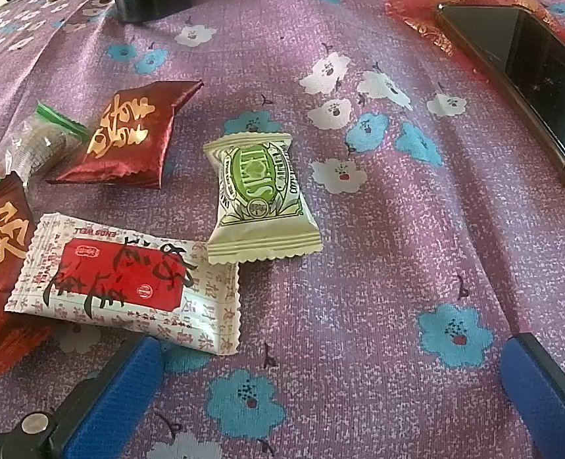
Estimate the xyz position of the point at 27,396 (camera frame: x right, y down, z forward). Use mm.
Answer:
(-91, 58, 113)

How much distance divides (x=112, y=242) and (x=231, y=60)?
0.432 feet

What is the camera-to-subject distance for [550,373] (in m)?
0.08

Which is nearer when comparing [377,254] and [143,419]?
[143,419]

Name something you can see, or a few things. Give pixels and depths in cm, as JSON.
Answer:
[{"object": "white-and-red packet", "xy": [122, 281], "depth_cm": 11.8}, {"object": "cream-green packet", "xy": [260, 195], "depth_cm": 13.6}, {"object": "phone", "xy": [550, 83], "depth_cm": 16.9}]

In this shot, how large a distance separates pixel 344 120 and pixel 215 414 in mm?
126

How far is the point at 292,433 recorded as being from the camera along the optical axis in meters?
0.10

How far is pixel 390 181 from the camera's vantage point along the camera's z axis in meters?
0.15

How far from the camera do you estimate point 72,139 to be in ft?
0.57

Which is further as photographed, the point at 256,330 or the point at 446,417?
the point at 256,330

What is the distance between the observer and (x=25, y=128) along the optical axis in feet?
0.57

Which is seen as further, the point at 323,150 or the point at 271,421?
the point at 323,150

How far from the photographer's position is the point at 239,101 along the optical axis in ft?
0.61

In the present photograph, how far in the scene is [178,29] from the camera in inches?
9.43

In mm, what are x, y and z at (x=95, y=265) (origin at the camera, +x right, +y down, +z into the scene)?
(-59, 12, 119)

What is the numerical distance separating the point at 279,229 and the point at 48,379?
9.7 cm

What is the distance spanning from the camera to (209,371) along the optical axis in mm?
115

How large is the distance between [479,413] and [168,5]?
0.29 metres
